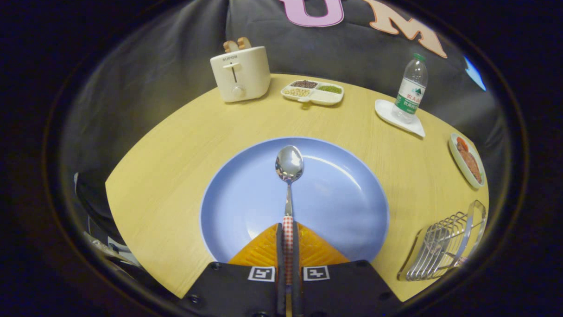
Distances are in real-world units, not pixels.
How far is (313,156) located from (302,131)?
0.08 meters

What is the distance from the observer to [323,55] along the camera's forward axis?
464 millimetres

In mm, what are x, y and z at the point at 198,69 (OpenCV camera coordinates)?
(-462, -562, 596)

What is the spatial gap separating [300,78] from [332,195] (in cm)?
51.7

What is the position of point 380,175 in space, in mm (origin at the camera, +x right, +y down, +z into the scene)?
(146, 26, 189)

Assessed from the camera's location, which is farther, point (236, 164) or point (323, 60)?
point (323, 60)

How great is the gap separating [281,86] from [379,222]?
478 millimetres

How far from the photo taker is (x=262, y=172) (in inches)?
7.97

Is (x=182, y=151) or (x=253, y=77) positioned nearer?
(x=182, y=151)

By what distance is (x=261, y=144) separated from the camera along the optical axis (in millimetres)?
213

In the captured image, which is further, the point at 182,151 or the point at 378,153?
the point at 182,151

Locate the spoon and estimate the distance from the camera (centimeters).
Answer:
[289,179], 19.2 centimeters

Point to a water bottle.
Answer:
(411, 88)

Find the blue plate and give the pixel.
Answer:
[351, 207]

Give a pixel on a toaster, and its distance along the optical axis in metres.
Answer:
[239, 73], 0.305 metres

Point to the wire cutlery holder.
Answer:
(441, 246)

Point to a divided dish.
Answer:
[313,92]

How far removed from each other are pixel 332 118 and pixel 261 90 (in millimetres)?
206

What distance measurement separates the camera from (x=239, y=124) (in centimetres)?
30.6

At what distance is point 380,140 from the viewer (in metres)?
0.24

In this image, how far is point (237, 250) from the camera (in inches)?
5.09

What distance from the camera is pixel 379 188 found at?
14.5 centimetres

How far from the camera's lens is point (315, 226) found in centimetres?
14.9
